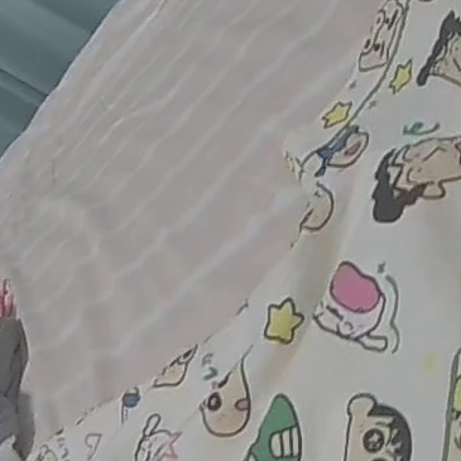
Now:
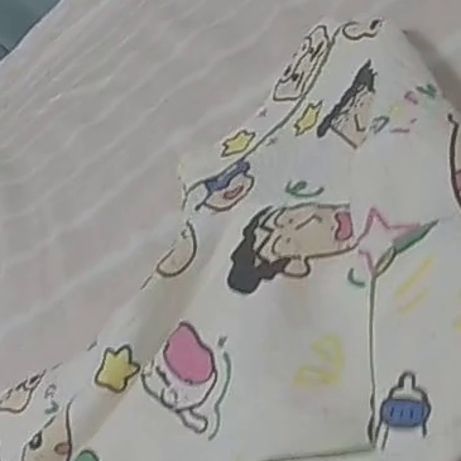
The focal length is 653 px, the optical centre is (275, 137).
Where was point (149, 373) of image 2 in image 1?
[320, 314]
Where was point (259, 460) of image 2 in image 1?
[459, 346]
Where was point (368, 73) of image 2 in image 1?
[454, 23]
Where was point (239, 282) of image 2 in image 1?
[384, 214]
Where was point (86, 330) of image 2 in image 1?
[228, 305]
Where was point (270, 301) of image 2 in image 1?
[418, 222]
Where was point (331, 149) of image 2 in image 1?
[438, 91]
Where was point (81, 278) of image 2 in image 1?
[205, 267]
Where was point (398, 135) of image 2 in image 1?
out of view
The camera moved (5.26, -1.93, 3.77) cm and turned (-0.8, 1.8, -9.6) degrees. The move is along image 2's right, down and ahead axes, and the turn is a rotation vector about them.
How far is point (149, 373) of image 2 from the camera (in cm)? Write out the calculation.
Same point in image 1: (320, 314)
Lens distortion: too large to triangulate
Depth by eye ≈ 27.9 cm
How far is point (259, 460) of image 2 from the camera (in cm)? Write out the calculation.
Same point in image 1: (459, 346)
Lens distortion: too large to triangulate
Depth by eye ≈ 21.0 cm
